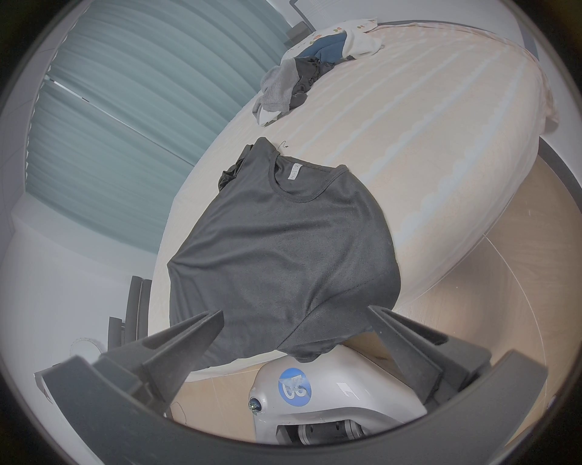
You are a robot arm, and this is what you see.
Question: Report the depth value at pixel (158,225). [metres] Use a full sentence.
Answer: From the viewpoint of this photo, pixel (158,225) is 1.767 metres away.

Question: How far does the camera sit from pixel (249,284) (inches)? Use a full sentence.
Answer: The estimated depth of pixel (249,284) from the camera is 8.9 inches.

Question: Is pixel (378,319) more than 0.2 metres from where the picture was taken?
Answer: No

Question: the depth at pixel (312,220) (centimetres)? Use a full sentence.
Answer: The range from the camera to pixel (312,220) is 19.7 centimetres.

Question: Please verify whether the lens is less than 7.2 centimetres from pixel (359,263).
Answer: No

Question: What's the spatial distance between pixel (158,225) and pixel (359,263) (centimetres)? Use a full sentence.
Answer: The segment joining pixel (158,225) and pixel (359,263) has a length of 247.5 centimetres.

